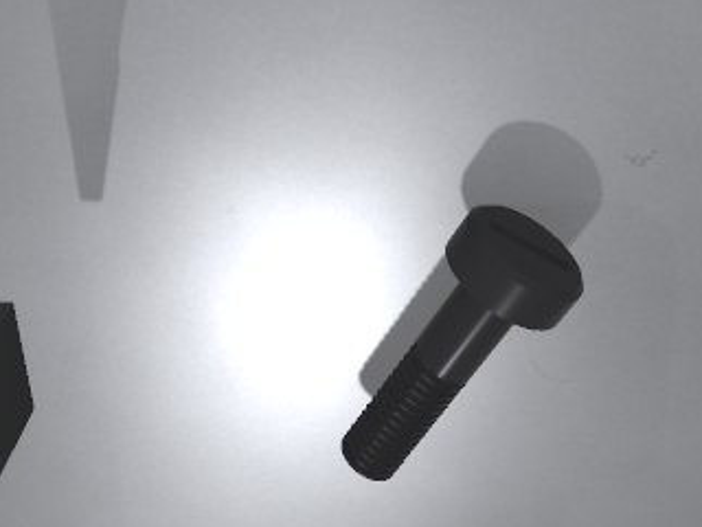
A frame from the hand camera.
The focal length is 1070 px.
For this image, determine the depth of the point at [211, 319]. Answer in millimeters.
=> Roughly 170 millimeters.
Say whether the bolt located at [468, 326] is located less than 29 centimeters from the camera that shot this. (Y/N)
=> Y.
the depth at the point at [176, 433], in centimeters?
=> Roughly 18.3 centimeters.
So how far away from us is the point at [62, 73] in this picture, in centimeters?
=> Roughly 15.1 centimeters.
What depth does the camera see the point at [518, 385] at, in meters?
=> Roughly 0.170 meters.
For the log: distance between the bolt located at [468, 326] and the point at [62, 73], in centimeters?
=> Roughly 6.7 centimeters.
